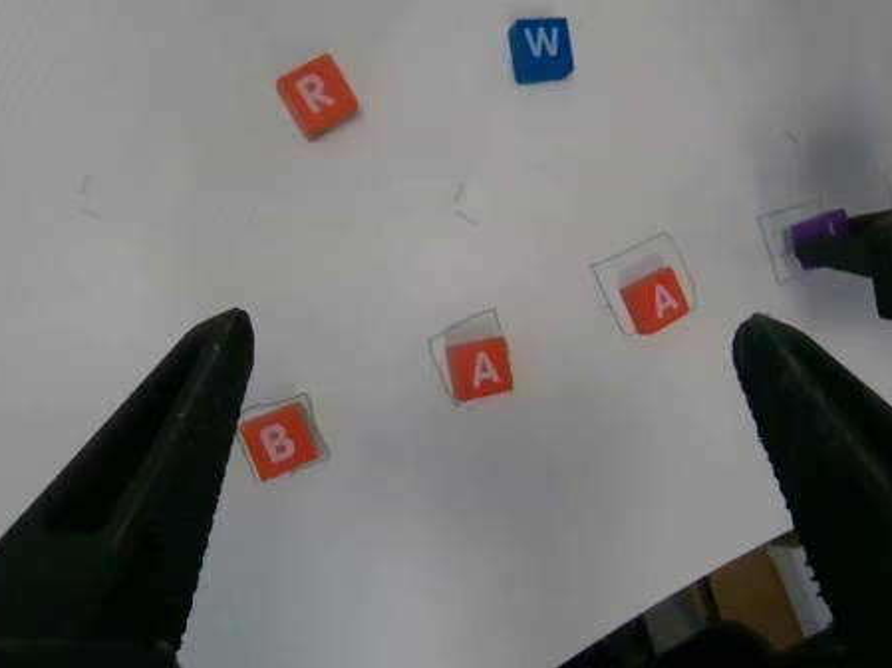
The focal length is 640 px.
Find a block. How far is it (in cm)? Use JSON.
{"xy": [316, 92], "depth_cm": 31.3}
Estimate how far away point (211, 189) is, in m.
0.317
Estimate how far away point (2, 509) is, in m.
0.294
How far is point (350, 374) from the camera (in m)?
0.337
